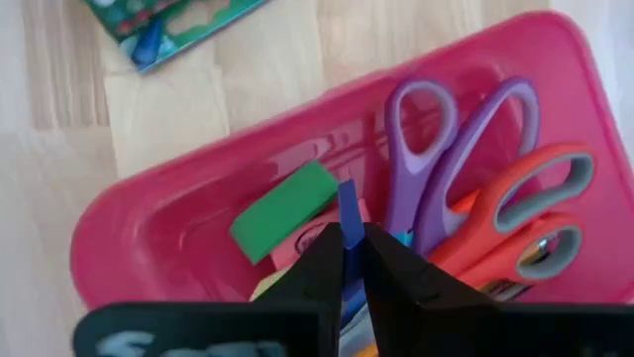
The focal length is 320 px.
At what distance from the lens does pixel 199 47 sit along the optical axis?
139 millimetres

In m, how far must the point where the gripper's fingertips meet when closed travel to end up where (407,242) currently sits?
0.043

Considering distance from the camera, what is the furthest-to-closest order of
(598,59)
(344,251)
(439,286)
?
(598,59) → (344,251) → (439,286)

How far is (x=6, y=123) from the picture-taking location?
0.122 metres

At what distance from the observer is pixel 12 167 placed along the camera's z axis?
0.122 metres

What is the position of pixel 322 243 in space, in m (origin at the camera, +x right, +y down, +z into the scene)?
(0.001, 0.017, 0.088)

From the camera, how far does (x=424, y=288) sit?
0.064 meters

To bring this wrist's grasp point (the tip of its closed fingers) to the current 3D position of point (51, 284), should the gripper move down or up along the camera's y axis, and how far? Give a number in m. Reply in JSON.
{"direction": "down", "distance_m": 0.022}

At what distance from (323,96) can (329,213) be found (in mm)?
55

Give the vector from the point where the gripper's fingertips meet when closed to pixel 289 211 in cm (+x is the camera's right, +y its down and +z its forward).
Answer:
(-2.3, -0.5, 2.3)

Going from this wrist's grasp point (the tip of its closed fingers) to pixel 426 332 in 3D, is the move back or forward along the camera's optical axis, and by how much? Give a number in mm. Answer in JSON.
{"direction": "back", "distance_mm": 55}

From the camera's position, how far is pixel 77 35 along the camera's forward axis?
12.7 centimetres

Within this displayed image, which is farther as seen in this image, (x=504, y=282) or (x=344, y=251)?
(x=504, y=282)

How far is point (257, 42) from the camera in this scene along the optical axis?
14.5 cm

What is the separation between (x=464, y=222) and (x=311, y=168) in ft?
0.233

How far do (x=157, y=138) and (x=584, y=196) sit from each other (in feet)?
0.657

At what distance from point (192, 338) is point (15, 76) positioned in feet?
0.477

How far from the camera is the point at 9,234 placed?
12.2 cm

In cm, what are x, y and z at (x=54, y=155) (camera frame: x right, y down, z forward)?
(-10.4, -1.0, 12.5)

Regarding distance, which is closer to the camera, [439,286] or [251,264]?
[439,286]

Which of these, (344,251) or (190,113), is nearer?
(344,251)

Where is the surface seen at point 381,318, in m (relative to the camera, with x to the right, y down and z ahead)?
(0.016, 0.035, 0.080)

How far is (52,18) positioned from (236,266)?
123 mm

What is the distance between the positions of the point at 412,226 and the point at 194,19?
0.428 ft

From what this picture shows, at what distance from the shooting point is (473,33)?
0.173 meters

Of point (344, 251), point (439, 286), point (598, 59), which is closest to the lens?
point (439, 286)

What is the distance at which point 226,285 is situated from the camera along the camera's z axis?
0.140 m
